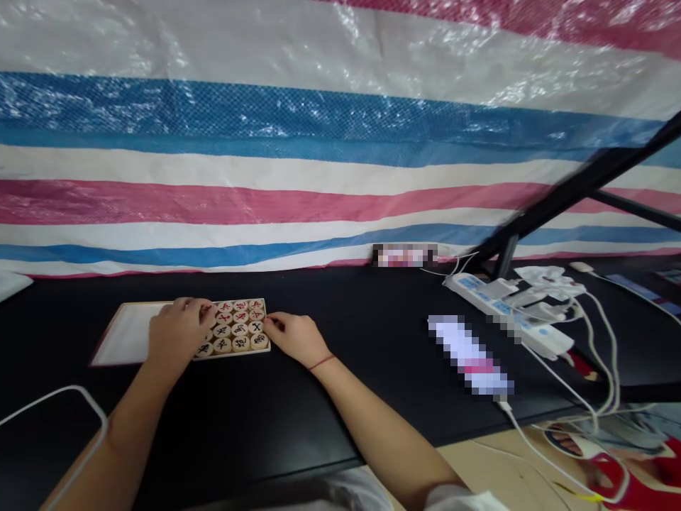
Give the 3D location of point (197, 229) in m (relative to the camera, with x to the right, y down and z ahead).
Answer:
(-0.218, -0.053, 0.304)

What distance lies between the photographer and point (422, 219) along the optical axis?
502mm

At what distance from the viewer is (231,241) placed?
0.340 metres

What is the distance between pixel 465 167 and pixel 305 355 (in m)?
0.429

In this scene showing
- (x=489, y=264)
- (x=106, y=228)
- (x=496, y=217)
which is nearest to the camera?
(x=106, y=228)

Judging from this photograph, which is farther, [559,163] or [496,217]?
[496,217]

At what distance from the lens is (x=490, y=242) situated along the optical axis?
0.640m

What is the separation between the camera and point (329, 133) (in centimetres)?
22.9

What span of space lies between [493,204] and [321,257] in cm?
38.0

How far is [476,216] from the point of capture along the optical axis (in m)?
0.547

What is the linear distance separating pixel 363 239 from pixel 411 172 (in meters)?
0.206

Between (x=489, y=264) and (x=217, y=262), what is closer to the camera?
(x=217, y=262)

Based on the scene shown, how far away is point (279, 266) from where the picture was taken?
45.8 cm

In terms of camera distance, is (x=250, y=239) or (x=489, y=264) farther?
(x=489, y=264)

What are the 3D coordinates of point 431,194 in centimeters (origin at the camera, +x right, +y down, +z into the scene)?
(14.9, -13.8, 41.9)

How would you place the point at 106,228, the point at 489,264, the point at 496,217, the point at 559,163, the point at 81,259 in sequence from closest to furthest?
the point at 106,228 → the point at 81,259 → the point at 559,163 → the point at 496,217 → the point at 489,264

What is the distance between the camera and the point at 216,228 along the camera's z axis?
31.5 centimetres

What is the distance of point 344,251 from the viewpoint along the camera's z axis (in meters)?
0.554

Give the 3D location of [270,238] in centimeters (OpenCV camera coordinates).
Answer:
(-12.1, -3.8, 36.8)

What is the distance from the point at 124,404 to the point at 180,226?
11.40 inches

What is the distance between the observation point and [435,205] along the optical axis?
1.525 feet

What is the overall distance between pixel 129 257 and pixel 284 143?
1.157 feet

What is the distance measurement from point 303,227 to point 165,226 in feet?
0.696
